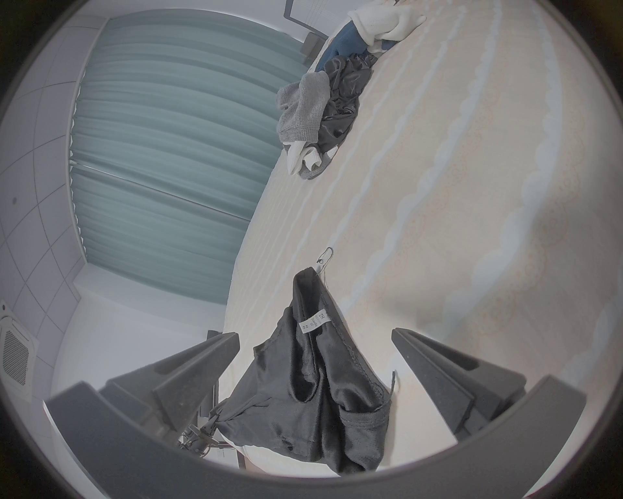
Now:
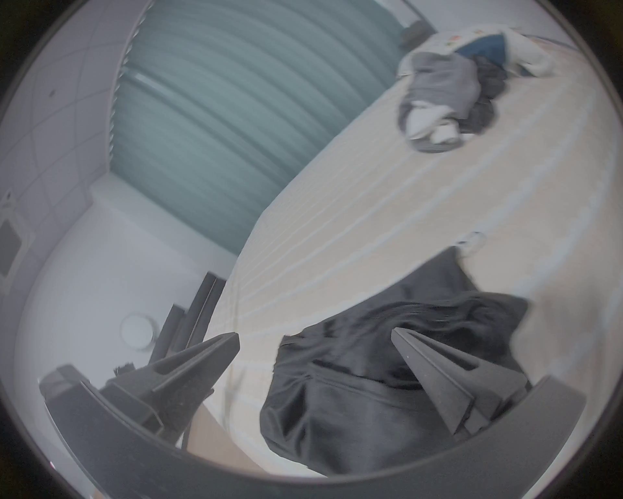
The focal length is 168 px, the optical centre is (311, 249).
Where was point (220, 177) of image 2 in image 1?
[189, 239]
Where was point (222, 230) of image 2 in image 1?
[207, 286]
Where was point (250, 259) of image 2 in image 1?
[232, 307]
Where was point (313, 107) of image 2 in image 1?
[246, 150]
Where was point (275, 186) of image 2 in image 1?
[240, 231]
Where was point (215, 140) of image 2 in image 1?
[173, 207]
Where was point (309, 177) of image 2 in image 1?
[258, 218]
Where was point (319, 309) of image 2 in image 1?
[266, 336]
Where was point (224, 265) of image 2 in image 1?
[218, 321]
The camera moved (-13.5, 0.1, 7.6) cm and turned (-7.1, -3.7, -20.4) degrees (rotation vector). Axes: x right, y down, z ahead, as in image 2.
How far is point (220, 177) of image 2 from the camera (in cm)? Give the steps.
In image 1: (189, 239)
Lens distortion: too large to triangulate
Estimated depth ≈ 161.1 cm
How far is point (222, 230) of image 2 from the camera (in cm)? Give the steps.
In image 1: (207, 286)
Lens distortion: too large to triangulate
Estimated depth ≈ 218.6 cm
